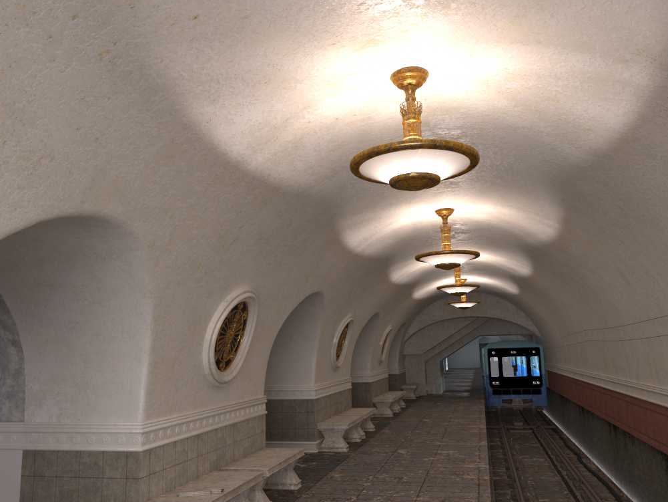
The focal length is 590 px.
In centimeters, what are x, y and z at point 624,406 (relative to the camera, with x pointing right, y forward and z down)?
(524, 1067, 280)

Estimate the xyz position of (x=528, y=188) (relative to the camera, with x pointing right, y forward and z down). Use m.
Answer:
(2.46, 7.46, -0.78)

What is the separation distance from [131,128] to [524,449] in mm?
16725

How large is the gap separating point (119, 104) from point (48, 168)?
58cm

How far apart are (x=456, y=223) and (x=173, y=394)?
239 inches

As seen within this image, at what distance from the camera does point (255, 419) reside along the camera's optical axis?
8283mm

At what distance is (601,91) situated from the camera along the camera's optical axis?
14.3 ft

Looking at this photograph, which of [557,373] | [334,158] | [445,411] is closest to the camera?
[334,158]

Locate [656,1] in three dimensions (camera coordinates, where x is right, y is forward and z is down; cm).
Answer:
(174, 318, -134)

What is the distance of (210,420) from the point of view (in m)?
6.93

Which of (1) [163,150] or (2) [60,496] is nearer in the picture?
(1) [163,150]

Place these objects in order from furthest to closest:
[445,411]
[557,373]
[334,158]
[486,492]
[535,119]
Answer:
[557,373]
[445,411]
[486,492]
[334,158]
[535,119]

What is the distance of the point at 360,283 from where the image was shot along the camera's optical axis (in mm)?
12087

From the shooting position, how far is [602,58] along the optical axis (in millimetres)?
3941

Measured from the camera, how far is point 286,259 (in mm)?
7869

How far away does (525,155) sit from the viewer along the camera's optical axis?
632 centimetres

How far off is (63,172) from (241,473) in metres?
4.28

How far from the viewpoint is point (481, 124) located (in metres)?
5.74

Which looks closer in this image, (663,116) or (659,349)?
(663,116)

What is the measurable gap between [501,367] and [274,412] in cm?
1330

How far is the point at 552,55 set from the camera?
4.16 metres

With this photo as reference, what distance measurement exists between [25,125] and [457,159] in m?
2.86

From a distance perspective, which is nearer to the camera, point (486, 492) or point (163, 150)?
point (163, 150)
